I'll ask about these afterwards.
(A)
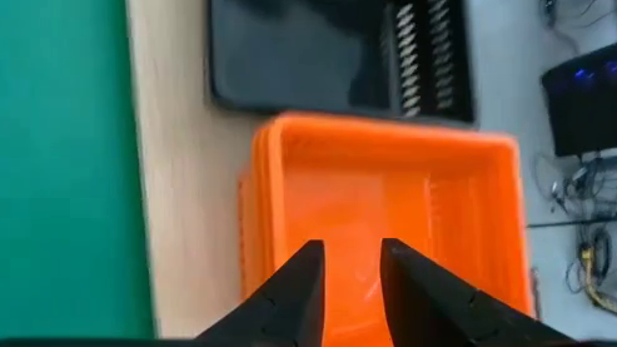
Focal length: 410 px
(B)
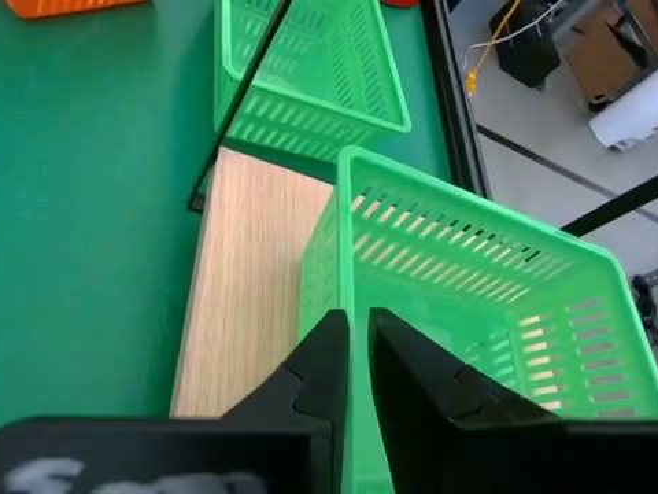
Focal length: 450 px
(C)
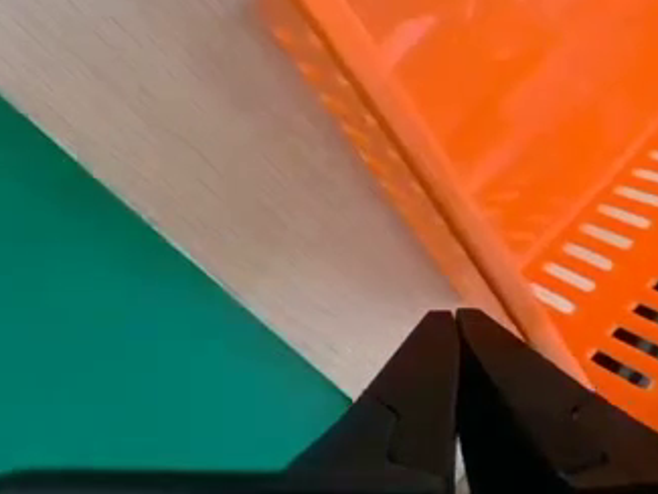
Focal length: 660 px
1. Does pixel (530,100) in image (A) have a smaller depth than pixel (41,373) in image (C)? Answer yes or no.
no
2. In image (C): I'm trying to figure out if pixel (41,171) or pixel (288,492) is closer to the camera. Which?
pixel (288,492)
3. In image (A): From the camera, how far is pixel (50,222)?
around 20.1 centimetres
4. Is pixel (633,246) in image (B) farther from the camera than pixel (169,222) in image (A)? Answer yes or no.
yes
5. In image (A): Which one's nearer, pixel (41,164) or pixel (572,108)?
pixel (41,164)
